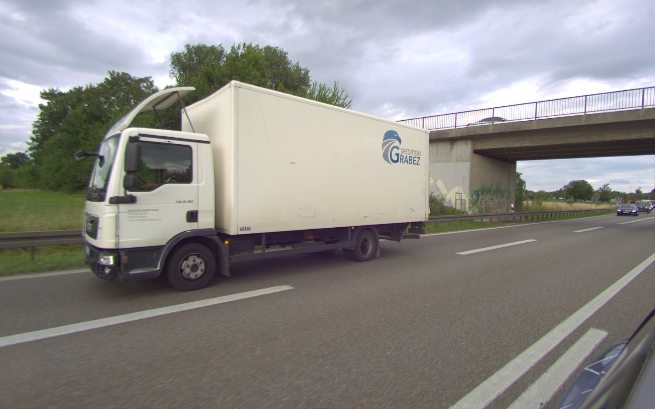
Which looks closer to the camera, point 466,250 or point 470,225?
point 466,250

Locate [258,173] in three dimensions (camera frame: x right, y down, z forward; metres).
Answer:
(-1.15, -0.46, 6.05)

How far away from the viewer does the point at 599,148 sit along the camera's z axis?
2379 cm

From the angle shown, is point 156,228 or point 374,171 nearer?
point 156,228

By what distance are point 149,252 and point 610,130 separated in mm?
24938

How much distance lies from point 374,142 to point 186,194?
454 centimetres

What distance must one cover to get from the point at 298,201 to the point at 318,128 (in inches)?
59.7

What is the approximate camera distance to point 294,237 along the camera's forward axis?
7575 millimetres

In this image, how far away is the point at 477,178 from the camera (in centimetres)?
2486

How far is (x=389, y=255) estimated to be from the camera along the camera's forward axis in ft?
29.3

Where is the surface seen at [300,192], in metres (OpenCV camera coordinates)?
(-0.45, -0.15, 6.66)

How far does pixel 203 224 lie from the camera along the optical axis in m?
5.56

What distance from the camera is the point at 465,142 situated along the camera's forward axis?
2465cm

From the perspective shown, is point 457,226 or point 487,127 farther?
point 487,127

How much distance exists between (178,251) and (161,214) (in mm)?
654

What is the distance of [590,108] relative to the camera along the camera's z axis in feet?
64.5

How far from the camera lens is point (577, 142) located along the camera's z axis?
22.7 meters

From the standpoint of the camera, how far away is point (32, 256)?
27.7 ft

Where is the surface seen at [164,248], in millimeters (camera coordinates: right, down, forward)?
(-2445, 712, 5224)

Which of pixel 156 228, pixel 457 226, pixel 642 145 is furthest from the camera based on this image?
pixel 642 145

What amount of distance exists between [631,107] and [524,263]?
1720 cm

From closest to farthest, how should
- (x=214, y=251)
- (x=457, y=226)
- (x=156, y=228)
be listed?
(x=156, y=228), (x=214, y=251), (x=457, y=226)

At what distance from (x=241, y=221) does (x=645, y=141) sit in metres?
25.8
